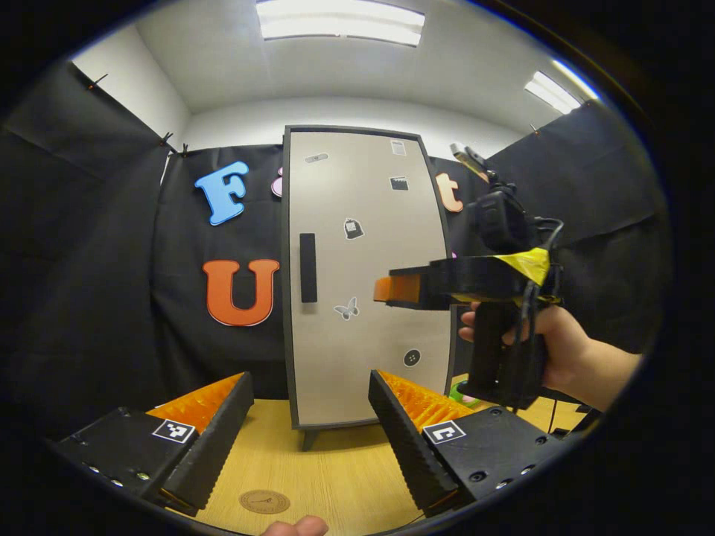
[request] Point (331, 198) and point (439, 408): which of them is farther from the lens?
[reply] point (331, 198)
[request] closer one? point (271, 376) / point (429, 148)
[reply] point (271, 376)
[request] Range to point (375, 214), in centimeters?
[reply] 48.8 cm
